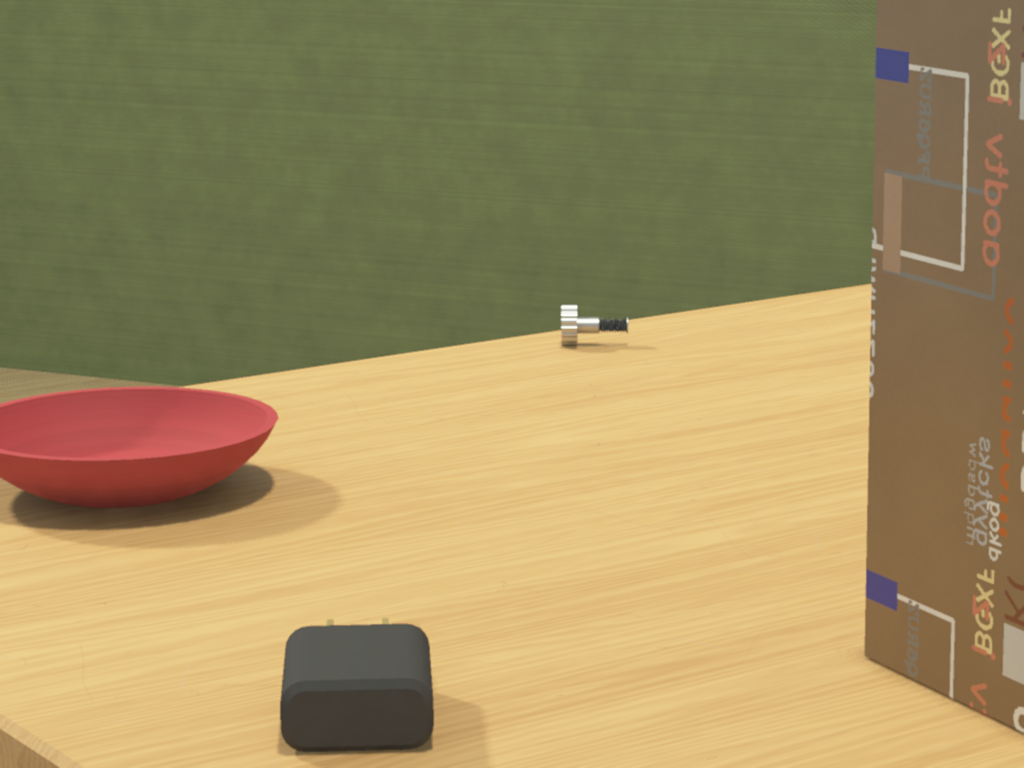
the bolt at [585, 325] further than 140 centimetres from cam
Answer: no
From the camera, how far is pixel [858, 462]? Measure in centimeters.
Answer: 82 centimetres
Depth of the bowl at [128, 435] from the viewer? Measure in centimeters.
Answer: 83 centimetres
